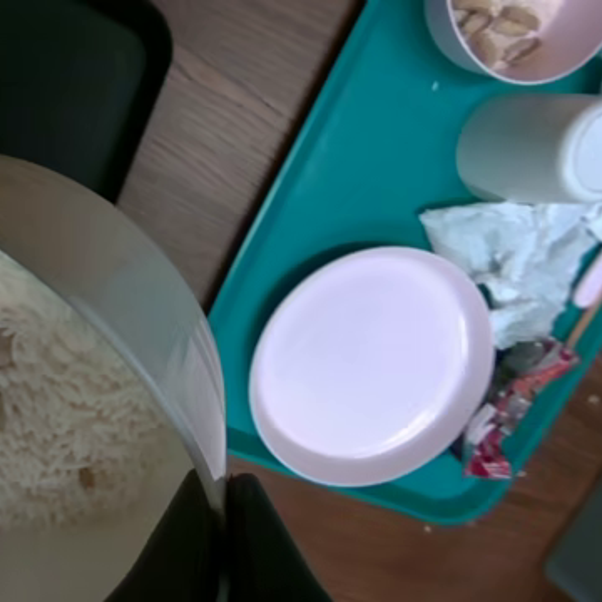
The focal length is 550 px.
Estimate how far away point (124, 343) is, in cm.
7.3
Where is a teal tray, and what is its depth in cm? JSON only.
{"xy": [367, 173], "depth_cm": 36.3}
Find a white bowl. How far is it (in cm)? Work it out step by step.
Location: (375, 353)
Endpoints: (279, 460), (464, 275)
Span in pixels = sqrt((464 - 279)^2 + (460 - 275)^2) = 262 px
True span ≈ 18.6 cm
Depth = focal length * true span / span in pixels = 550 * 18.6 / 262 = 39.0 cm
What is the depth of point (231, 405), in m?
0.394
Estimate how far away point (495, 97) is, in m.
0.360
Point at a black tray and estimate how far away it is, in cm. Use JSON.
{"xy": [22, 77], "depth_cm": 30.5}
